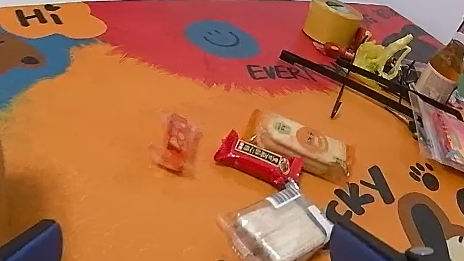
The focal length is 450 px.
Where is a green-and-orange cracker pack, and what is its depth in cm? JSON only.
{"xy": [300, 134], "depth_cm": 39.3}
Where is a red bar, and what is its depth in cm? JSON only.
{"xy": [256, 160], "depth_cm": 36.3}
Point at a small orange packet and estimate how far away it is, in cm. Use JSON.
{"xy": [177, 141], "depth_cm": 34.4}
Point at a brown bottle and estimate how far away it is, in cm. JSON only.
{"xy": [449, 63], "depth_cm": 53.1}
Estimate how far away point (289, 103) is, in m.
0.474
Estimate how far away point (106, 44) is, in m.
0.474
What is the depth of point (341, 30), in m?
0.601
